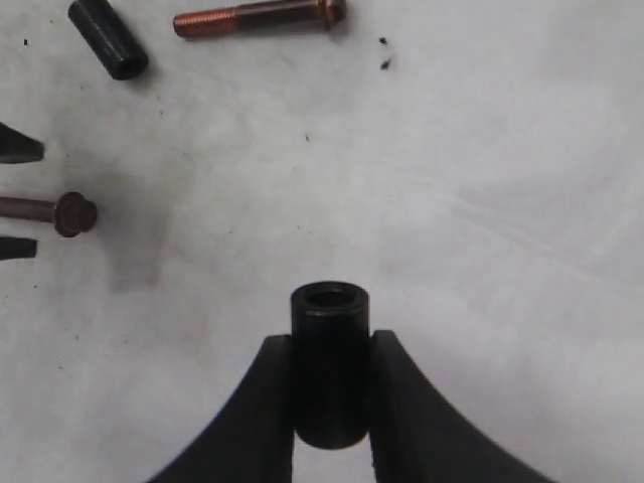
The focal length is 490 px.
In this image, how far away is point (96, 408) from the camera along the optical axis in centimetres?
22.5

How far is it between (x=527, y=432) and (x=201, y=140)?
18.4cm

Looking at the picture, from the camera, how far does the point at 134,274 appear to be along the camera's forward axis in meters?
0.217

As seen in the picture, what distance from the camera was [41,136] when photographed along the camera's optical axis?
212mm

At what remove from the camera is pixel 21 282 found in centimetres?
22.1

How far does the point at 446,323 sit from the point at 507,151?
7.5cm

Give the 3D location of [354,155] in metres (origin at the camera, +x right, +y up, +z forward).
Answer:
(0.011, 0.027, 0.204)

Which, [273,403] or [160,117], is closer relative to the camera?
[273,403]

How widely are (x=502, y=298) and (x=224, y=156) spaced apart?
0.426ft

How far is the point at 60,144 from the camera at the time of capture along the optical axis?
21.2 centimetres

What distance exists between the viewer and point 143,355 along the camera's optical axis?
8.68 inches

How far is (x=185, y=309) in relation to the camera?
0.217 m

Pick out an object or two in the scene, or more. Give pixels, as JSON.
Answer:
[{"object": "black sleeve", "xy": [330, 311]}]

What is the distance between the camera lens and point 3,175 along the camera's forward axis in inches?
8.49

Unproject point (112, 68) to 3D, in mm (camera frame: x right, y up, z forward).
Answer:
(-84, 59, 195)

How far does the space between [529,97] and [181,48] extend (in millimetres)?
141

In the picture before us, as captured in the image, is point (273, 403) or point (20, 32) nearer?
point (273, 403)

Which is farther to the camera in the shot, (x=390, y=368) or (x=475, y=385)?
(x=475, y=385)
